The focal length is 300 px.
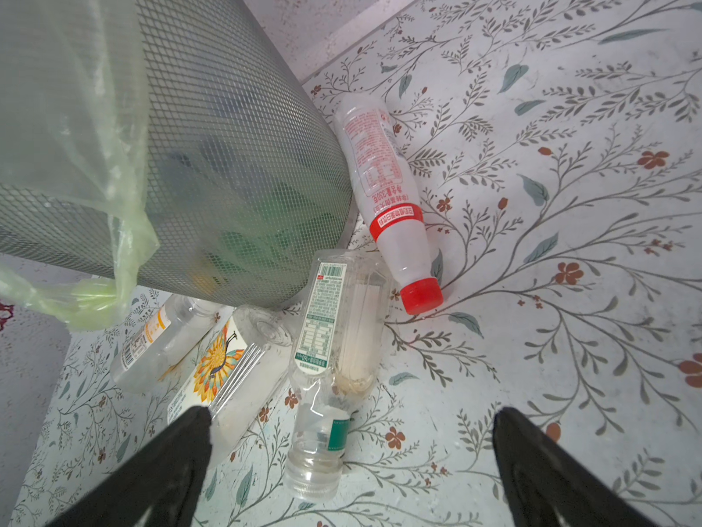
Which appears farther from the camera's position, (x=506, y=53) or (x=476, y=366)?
(x=506, y=53)

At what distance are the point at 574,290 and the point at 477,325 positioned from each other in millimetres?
65

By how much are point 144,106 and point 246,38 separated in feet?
0.31

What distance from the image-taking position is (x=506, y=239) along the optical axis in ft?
0.74

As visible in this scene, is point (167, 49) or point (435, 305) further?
point (435, 305)

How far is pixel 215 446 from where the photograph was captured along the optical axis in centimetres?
26.1

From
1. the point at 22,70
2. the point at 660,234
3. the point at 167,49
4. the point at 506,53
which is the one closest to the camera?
the point at 22,70

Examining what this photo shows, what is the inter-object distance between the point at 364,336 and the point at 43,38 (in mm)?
228

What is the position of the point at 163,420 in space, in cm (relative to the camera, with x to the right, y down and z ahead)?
(-22.6, 17.7, 36.3)

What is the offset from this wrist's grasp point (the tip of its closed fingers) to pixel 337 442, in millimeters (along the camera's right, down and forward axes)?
(-9, 67, 111)

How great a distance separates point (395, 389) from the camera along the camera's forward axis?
23.1 centimetres

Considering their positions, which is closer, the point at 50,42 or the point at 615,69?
the point at 50,42

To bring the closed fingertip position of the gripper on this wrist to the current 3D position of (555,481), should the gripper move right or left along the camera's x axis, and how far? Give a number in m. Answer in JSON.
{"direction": "right", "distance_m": 0.047}

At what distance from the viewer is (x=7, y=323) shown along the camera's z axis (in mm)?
574

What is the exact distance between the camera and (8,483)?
526mm

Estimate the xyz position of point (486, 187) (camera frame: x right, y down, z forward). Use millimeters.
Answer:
(115, -60, 247)

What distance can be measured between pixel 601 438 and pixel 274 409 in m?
0.25

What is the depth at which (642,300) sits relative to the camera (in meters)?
0.17

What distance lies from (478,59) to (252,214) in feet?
0.89

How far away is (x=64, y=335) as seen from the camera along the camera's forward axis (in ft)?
2.08

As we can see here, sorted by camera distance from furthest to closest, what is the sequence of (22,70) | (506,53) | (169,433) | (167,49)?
(506,53) → (167,49) → (22,70) → (169,433)

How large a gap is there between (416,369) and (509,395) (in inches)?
2.52

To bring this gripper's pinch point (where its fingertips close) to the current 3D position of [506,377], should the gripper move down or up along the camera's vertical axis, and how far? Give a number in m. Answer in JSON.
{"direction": "down", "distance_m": 0.022}

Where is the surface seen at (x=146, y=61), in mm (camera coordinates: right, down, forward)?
(-97, -90, 138)

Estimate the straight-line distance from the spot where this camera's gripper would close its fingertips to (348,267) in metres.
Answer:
0.13

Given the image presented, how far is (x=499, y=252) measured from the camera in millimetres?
225

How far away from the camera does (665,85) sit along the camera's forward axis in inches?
7.99
